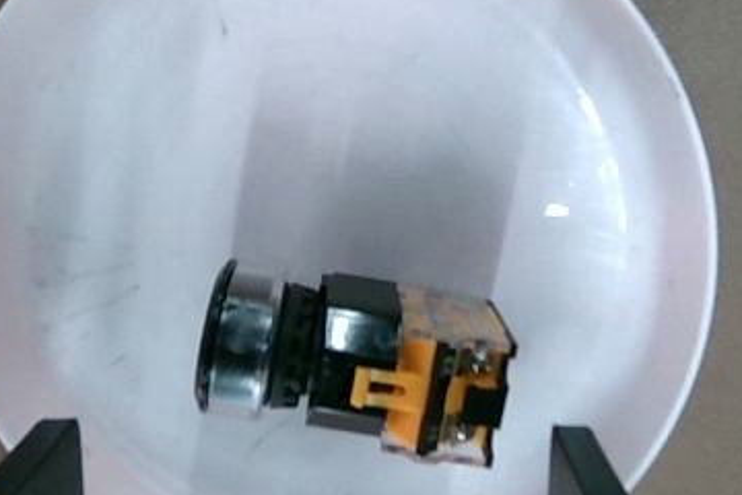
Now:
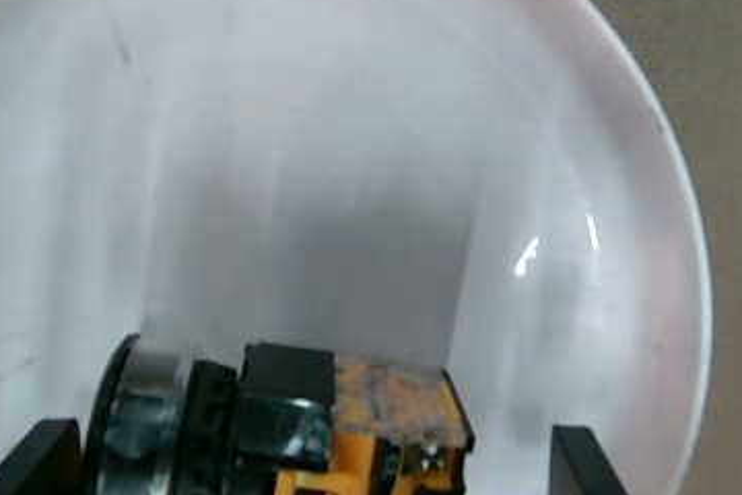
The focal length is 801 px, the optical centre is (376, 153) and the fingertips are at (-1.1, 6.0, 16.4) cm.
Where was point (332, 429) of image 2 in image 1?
[400, 336]
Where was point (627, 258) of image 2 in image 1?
[647, 208]
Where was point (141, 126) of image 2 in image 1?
[236, 89]
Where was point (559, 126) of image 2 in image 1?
[592, 94]
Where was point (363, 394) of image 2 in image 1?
[424, 312]
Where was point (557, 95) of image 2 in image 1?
[591, 68]
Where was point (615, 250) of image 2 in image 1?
[637, 201]
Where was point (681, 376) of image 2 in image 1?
[691, 306]
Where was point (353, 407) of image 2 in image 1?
[417, 320]
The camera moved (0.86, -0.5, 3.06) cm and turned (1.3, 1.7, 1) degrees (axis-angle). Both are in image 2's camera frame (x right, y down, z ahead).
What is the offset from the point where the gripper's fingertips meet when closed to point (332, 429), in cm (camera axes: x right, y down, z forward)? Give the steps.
In image 1: (400, 336)
Lens distortion: small
With the camera's turn undone = (400, 336) rotated by (-1.3, -1.7, -1) degrees = (380, 355)
Parallax in y = 355 - 429 = -74 px
Pixels from centre = 355 - 153 = 202 px
Depth = (focal length * move down - pixels from centre * move ahead) / parallax = (801 * (-0.5) - 202 * 3.06) / (-74) = (-400.5 - 618.12) / (-74) = -1018.62 / (-74) = 13.8 cm
Right of the camera = (x - centre x) * depth / focal length = (332 - 376) * 13.8 / 801 = -0.8 cm
Down from the camera = (y - centre y) * depth / focal length = (429 - 153) * 13.8 / 801 = 4.8 cm
From the fingertips = (right, down, depth) - fingertips = (-0.8, 4.8, 13.8) - (-1.1, 6.0, 16.4) = (0.3, -1.2, -2.6) cm
Between the fingers? maybe
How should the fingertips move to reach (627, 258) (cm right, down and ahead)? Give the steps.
In image 1: (647, 208)
Lens distortion: small
With the camera's turn undone = (647, 208) rotated by (-1.3, -1.7, -1) degrees = (622, 221)
Parallax in y = 221 - 258 = -37 px
Pixels from centre = 221 - 153 = 68 px
Depth = (focal length * move down - pixels from centre * move ahead) / parallax = (801 * (-0.5) - 68 * 3.06) / (-37) = (-400.5 - 208.08) / (-37) = -608.58 / (-37) = 16.4 cm
Right of the camera = (x - centre x) * depth / focal length = (627 - 376) * 16.4 / 801 = 5.1 cm
Down from the camera = (y - centre y) * depth / focal length = (258 - 153) * 16.4 / 801 = 2.1 cm
From the fingertips = (right, down, depth) - fingertips = (5.1, 2.1, 16.4) - (-1.1, 6.0, 16.4) = (6.2, -3.9, 0.0) cm
Between the fingers? no
